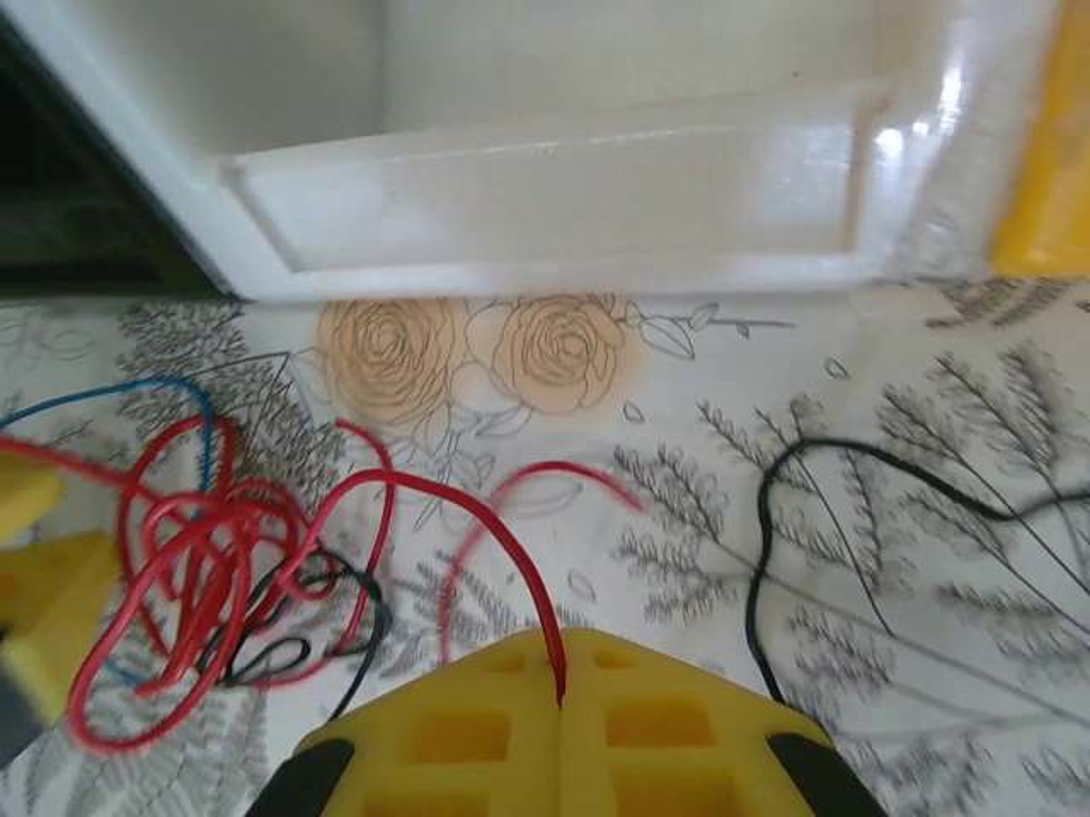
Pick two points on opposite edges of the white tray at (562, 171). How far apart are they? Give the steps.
True size ≈ 12.0 cm
Opposite edges: (120, 150), (1021, 150)
Apparent size = 1021 - 120 = 901 px
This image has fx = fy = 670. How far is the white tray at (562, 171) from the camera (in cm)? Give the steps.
Depth = focal length × true size / apparent size = 670 × 12.0 / 901 = 8.9 cm
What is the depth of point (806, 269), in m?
0.087
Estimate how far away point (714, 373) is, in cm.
12.5
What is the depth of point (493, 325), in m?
0.141
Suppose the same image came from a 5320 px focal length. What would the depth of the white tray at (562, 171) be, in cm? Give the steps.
Depth = focal length × true size / apparent size = 5320 × 12.0 / 901 = 70.9 cm
